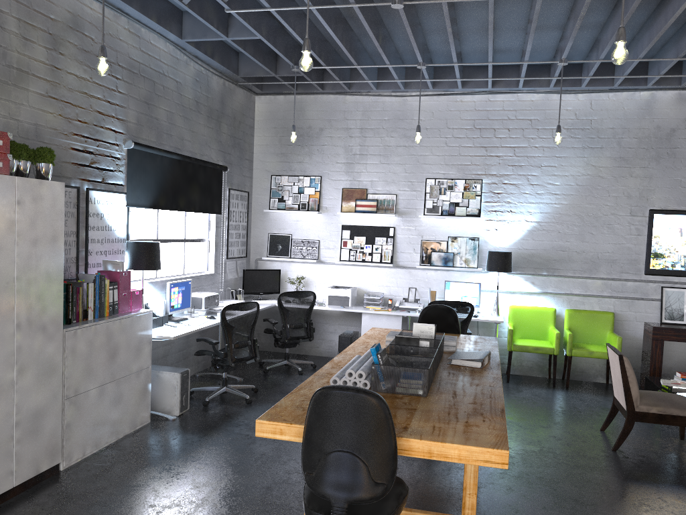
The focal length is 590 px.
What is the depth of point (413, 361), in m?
3.643
